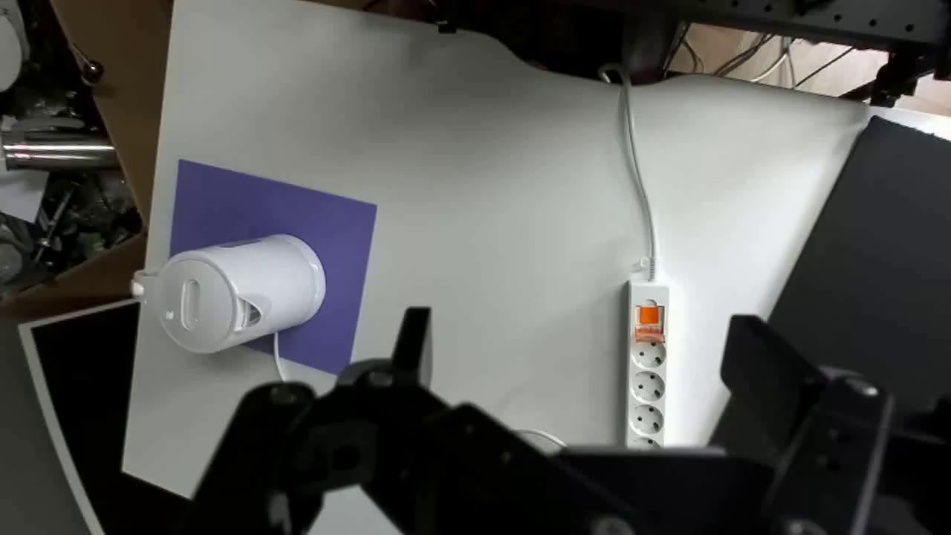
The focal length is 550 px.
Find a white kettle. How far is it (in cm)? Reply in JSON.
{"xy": [253, 290], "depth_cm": 64.2}
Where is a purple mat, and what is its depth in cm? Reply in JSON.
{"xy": [346, 245], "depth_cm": 77.5}
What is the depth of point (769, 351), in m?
0.138
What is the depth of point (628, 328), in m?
0.668
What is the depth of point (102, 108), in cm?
112.8
